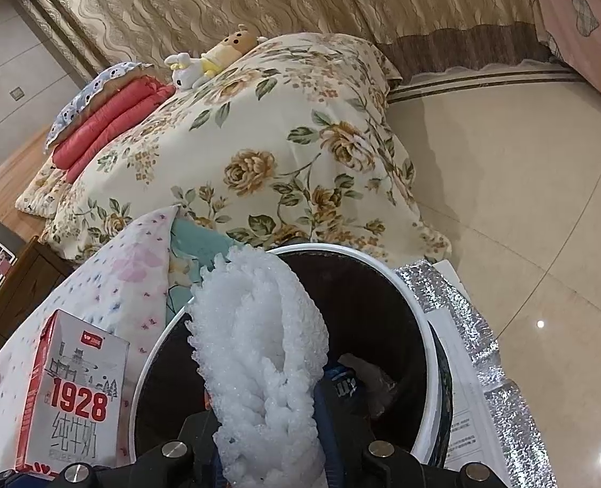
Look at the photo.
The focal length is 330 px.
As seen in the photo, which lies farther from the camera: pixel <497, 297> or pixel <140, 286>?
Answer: pixel <497, 297>
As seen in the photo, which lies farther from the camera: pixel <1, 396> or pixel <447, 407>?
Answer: pixel <1, 396>
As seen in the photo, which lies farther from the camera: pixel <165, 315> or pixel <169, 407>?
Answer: pixel <165, 315>
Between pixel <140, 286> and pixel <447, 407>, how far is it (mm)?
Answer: 272
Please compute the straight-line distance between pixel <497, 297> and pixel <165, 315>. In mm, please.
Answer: 612
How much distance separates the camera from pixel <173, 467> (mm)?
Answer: 59
